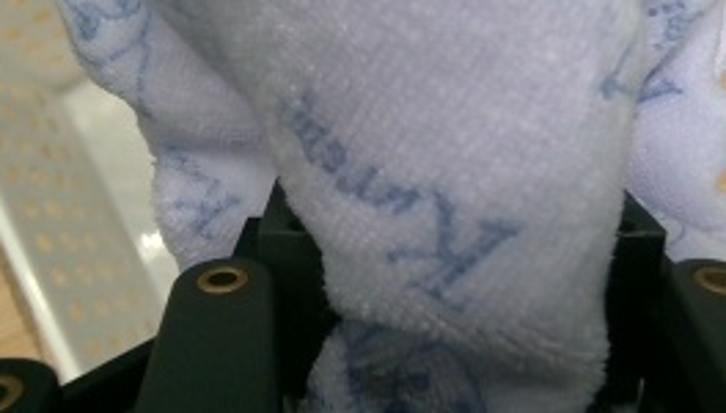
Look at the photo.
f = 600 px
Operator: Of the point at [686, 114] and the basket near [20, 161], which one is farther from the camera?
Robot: the basket near [20, 161]
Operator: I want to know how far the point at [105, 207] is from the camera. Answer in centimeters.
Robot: 29.3 cm
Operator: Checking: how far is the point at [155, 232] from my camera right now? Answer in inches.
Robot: 11.6 in
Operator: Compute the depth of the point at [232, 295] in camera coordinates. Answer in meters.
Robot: 0.074 m
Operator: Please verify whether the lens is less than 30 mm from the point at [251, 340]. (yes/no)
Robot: no
